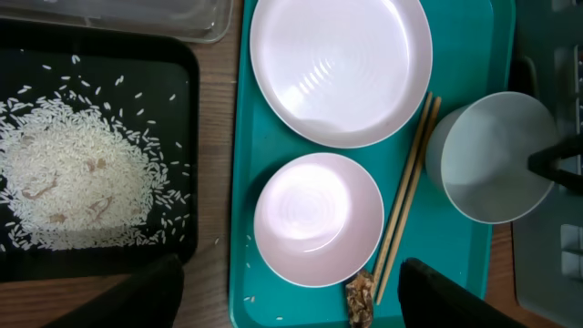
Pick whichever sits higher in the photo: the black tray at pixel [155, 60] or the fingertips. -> The black tray at pixel [155, 60] is higher in the photo.
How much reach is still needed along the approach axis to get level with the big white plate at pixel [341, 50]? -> About 24.5 cm.
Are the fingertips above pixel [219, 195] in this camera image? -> No.
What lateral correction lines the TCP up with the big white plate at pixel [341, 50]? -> Estimate: 4.9 cm to the right.
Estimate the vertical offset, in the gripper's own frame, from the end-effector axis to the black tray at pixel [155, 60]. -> Shift 4.1 cm up.
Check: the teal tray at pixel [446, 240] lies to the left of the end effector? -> no
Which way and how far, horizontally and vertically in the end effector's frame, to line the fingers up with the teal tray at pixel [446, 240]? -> Shift 18.4 cm to the right and 16.2 cm down.
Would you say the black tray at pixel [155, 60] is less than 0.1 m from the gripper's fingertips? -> no
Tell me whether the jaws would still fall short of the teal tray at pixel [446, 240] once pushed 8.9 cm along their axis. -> yes
